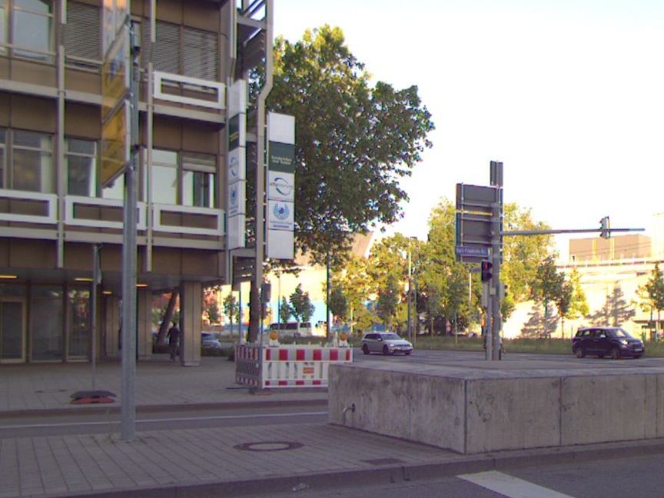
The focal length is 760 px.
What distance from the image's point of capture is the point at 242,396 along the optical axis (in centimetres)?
1580

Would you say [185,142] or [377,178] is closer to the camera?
[185,142]

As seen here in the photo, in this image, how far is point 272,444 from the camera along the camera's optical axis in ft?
27.3

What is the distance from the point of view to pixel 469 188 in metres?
27.9

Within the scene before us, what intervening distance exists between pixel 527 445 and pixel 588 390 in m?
1.07

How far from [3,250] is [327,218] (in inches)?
1045

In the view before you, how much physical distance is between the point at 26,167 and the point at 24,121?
6065mm

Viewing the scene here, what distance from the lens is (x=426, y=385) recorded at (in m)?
8.03

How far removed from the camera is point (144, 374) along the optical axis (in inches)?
885

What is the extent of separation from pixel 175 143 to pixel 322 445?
65.2ft

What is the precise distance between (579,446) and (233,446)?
3.65 metres

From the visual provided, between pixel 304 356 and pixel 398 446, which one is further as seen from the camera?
pixel 304 356

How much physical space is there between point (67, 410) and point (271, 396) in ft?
12.8

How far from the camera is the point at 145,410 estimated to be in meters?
13.9

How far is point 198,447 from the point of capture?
796 cm

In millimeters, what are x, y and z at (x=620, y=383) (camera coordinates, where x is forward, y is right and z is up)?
(8255, 3312, -1464)

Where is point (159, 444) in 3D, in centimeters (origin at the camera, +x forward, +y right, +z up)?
(827, -182, -201)

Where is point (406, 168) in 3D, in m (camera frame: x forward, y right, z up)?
(35.22, 3.51, 3.56)

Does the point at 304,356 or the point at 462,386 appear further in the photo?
the point at 304,356

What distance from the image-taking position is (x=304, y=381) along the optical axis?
17.8m

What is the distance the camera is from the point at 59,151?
25148 millimetres

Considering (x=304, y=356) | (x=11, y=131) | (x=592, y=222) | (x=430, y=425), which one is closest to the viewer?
(x=430, y=425)

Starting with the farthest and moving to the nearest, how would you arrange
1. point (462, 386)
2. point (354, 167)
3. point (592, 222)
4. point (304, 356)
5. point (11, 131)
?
1. point (354, 167)
2. point (592, 222)
3. point (11, 131)
4. point (304, 356)
5. point (462, 386)
